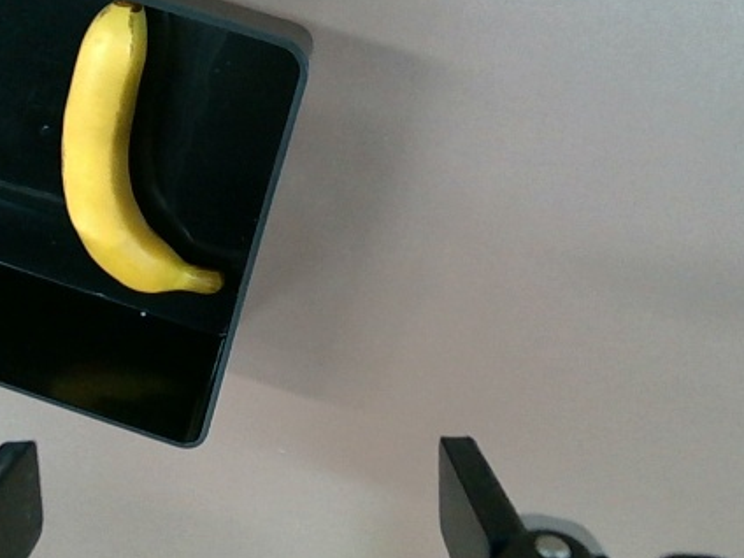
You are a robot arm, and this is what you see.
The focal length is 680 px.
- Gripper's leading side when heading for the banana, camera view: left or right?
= left
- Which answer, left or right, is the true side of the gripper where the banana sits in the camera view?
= left
